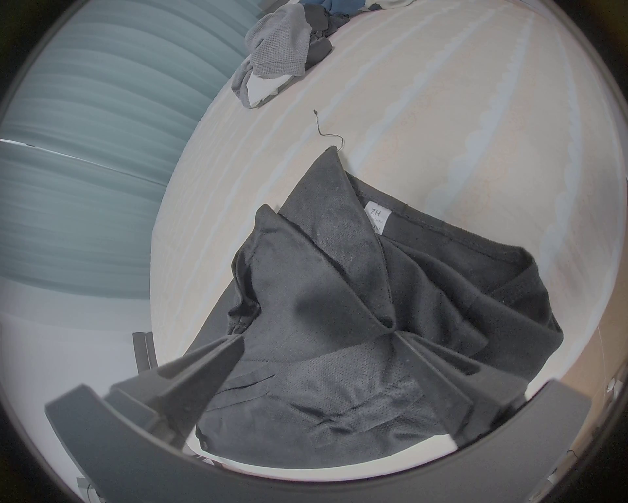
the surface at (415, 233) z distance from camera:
0.097 m
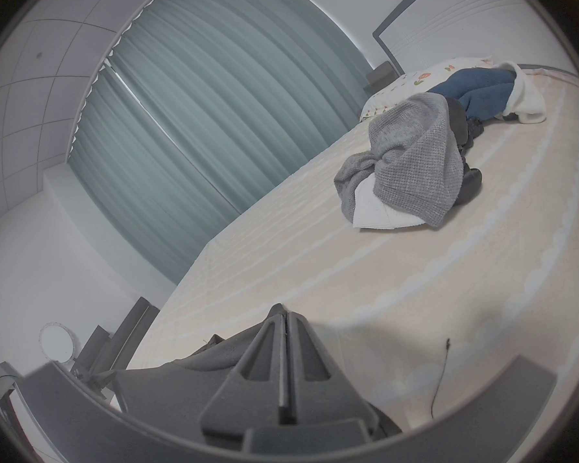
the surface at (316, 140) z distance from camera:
1.252 m
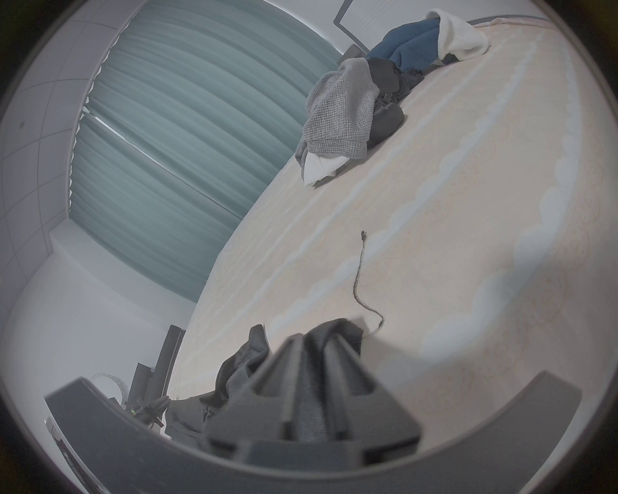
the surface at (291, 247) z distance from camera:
0.226 m
